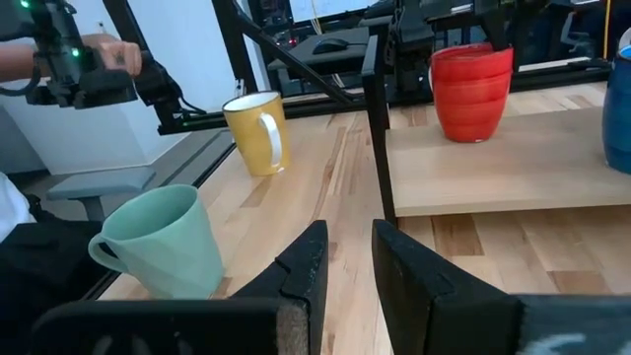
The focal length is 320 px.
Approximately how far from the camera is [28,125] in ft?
9.034

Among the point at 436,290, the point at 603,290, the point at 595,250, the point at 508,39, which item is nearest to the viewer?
the point at 436,290

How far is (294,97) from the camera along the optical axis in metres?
0.865

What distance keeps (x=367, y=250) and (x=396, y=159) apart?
0.128 metres

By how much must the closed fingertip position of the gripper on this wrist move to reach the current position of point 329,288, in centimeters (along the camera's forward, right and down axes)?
(19.7, -0.3, 8.6)

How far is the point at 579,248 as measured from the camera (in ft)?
0.947

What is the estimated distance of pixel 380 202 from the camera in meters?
0.409

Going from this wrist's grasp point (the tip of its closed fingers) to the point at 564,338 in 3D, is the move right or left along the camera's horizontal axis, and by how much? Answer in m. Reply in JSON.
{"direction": "right", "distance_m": 0.018}

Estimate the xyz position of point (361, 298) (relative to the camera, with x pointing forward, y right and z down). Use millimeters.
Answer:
(289, 36, 108)

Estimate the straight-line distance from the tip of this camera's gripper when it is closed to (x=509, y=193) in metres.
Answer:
0.257

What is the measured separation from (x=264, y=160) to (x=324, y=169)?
9.6 centimetres

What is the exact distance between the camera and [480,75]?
344 mm

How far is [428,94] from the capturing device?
0.664 metres

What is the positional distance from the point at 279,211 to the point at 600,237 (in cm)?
34.4

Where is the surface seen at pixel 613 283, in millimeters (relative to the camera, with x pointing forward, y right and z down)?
(254, 233, 84)

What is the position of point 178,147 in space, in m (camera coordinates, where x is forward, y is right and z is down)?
(3.126, -1.392, -0.308)

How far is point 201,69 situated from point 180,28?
0.393 m

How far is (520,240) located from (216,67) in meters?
3.398

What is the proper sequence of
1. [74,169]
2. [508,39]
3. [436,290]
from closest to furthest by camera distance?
[436,290]
[508,39]
[74,169]

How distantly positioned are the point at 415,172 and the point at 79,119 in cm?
317.0

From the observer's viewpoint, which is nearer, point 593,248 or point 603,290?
point 603,290

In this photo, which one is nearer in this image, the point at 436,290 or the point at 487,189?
the point at 436,290

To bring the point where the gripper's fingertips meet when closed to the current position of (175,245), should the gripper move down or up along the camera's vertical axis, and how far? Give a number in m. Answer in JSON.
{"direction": "down", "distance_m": 0.039}

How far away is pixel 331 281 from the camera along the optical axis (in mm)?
313

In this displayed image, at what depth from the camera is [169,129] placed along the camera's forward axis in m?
0.839

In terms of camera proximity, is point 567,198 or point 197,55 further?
point 197,55

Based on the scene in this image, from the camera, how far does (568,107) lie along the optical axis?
535 millimetres
